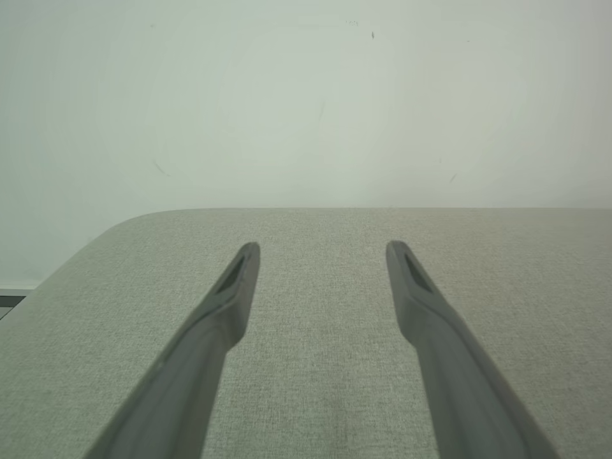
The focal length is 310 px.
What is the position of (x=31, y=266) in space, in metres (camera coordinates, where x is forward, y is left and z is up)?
(0.744, 0.650, -0.087)

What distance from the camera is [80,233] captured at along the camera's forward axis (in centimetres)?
69.6

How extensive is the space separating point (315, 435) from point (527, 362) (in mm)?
161

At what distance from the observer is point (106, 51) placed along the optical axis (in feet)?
1.725

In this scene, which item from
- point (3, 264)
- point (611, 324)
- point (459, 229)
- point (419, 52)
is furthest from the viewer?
point (3, 264)

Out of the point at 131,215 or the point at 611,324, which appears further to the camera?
the point at 131,215

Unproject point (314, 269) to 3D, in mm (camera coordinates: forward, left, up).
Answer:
(320, -9, -42)

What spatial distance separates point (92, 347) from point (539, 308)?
379 millimetres

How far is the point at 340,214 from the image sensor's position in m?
0.439

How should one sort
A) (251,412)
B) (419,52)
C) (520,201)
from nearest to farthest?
(251,412), (419,52), (520,201)

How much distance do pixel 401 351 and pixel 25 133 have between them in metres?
0.764

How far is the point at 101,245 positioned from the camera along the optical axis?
0.419 m

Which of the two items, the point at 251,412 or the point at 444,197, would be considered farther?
the point at 444,197

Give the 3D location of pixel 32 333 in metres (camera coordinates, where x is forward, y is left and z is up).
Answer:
(0.279, 0.243, -0.093)

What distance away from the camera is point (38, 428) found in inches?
7.95

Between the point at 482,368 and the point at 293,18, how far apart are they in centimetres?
57.3

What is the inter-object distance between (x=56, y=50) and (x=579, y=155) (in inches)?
39.36

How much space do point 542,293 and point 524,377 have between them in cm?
10.3

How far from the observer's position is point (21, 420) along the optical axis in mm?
206

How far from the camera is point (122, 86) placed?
552 mm

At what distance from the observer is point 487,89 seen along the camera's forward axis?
53.7cm

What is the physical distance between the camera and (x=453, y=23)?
49.0cm
